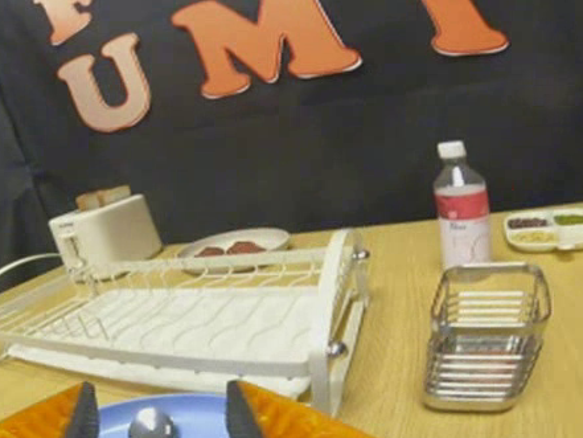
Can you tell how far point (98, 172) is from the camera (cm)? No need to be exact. Approximately 94cm.
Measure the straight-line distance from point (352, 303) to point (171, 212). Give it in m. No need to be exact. About 0.58m.
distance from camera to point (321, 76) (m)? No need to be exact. Around 0.74m.
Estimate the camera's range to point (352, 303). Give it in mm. Somewhere near 442mm.
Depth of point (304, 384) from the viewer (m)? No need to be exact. Its depth is about 0.27m.
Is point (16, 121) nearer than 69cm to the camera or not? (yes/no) No
